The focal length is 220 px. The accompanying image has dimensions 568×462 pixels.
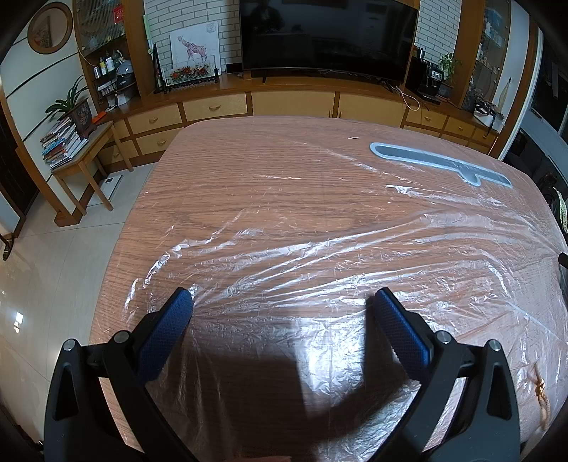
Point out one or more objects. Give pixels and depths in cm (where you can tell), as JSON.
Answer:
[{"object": "TV", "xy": [326, 36]}, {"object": "small tan scrap", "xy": [541, 394]}, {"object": "wooden table", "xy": [249, 159], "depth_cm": 18.3}]

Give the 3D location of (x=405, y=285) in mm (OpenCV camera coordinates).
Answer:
(75, 33, 116)

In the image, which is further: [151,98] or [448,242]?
[151,98]

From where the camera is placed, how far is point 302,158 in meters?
0.183

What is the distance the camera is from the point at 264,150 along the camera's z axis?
0.626ft

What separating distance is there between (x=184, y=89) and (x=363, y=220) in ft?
5.569

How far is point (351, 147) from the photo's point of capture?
197 mm

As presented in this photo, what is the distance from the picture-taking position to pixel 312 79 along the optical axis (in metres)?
1.250

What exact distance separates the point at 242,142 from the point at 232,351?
0.181 meters

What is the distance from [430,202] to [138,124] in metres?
1.755

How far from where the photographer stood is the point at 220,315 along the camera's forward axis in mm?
107

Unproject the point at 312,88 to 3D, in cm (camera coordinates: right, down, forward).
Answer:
(19.6, -92.9, 117.9)

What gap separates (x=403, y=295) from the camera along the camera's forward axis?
11.2 centimetres

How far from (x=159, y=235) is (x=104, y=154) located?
1.952 m

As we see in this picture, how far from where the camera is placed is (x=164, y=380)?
0.083m

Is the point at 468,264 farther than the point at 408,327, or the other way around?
the point at 468,264

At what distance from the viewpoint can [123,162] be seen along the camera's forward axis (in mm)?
1419

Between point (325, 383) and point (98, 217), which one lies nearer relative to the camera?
point (325, 383)
